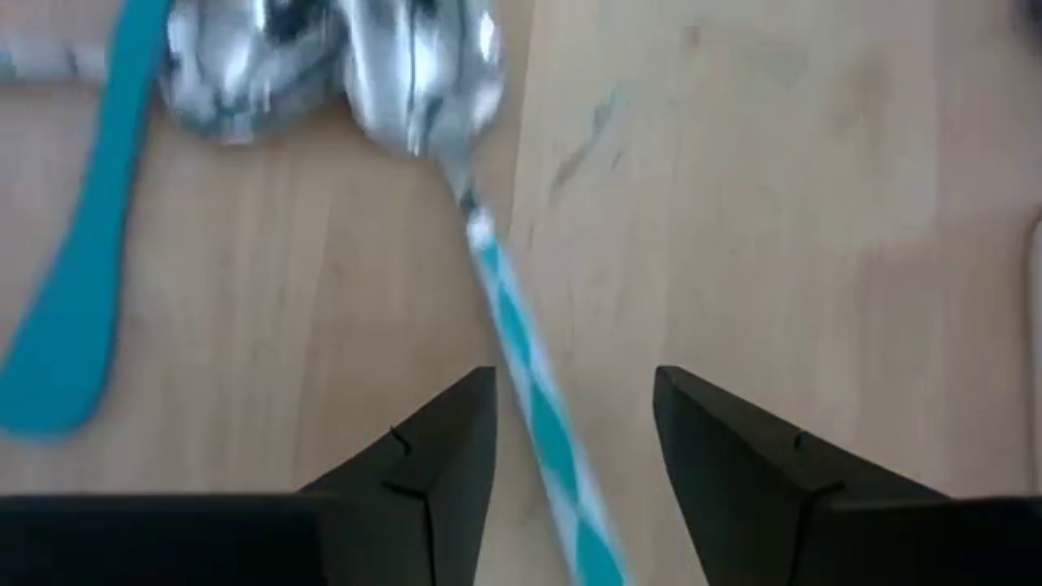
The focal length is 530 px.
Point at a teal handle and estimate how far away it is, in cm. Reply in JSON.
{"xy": [56, 365], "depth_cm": 11.7}
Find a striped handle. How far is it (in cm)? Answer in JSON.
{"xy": [583, 528], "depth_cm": 13.2}
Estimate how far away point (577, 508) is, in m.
0.13
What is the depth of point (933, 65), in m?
0.18
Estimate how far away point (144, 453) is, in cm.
12.0
